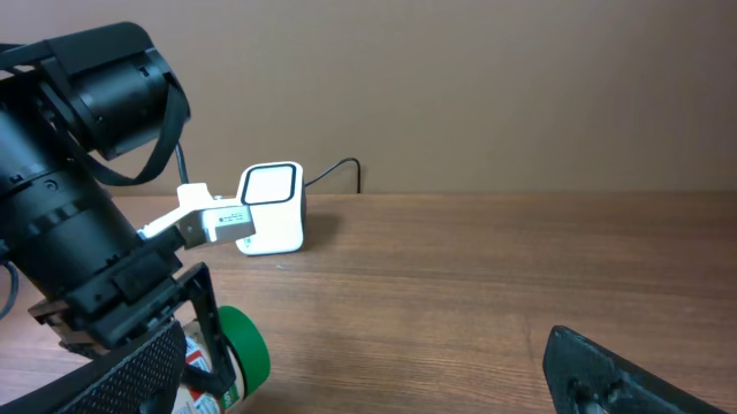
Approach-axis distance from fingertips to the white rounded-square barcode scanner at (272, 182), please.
The white rounded-square barcode scanner at (272, 182): 0.413 meters.
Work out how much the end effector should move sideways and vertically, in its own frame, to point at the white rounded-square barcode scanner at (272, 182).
Move the gripper 0.131 meters to the left and 0.114 meters down.
